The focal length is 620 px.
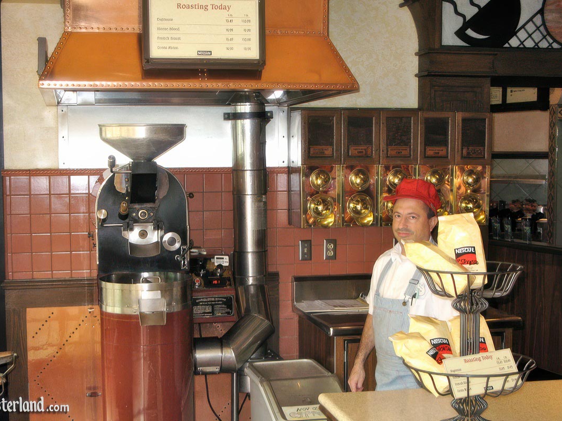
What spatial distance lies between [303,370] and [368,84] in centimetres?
199

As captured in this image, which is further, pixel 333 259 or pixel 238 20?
pixel 333 259

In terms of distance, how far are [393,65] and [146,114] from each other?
1.67 meters

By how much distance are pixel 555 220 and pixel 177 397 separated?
204 inches

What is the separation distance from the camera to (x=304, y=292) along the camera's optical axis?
162 inches

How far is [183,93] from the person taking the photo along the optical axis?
358 cm

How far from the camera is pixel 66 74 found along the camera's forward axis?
2816 mm

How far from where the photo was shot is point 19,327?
3.80 meters

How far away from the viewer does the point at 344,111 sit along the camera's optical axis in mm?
3802

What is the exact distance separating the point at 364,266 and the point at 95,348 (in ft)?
5.95

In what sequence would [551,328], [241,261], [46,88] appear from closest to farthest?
1. [46,88]
2. [241,261]
3. [551,328]

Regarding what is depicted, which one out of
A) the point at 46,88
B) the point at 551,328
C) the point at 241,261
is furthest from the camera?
the point at 551,328

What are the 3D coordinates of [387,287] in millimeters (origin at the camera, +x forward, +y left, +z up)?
(2676, -461, -330)

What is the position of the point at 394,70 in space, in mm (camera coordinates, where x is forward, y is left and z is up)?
(4198, -770, 946)

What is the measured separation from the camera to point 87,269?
12.8 ft

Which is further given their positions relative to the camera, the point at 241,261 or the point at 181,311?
the point at 241,261

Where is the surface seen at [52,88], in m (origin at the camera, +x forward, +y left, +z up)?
(2.84, 1.04, 0.55)

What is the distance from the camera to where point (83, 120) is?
12.7ft

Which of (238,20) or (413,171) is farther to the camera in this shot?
(413,171)

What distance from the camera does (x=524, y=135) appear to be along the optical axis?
7.95 metres

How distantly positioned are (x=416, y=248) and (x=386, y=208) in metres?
2.39

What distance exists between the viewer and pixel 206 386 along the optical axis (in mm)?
3886

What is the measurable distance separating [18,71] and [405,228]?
8.46ft
